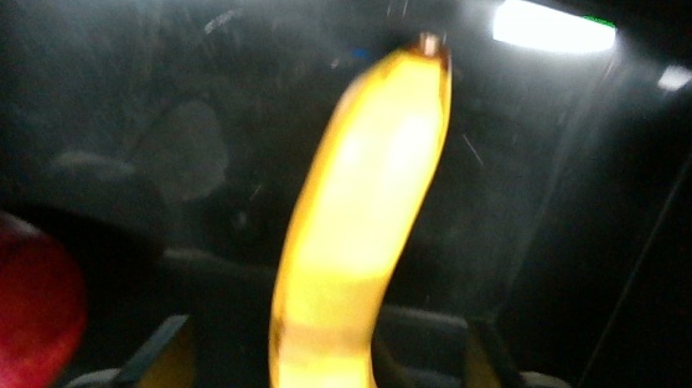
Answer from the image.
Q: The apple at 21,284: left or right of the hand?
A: That's left.
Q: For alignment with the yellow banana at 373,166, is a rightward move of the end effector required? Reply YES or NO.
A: YES
